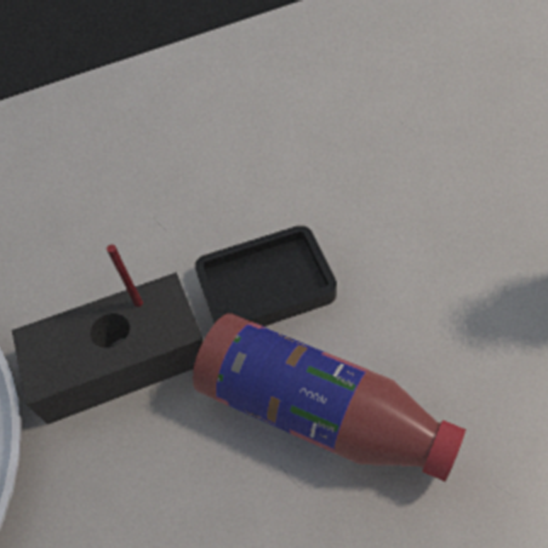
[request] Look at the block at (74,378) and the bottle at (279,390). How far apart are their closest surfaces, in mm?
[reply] 10
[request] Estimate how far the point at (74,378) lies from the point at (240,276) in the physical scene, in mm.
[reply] 125
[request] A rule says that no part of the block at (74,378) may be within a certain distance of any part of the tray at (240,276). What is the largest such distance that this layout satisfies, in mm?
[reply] 11
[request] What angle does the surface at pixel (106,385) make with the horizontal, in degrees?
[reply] 89
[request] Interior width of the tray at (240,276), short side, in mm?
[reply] 49
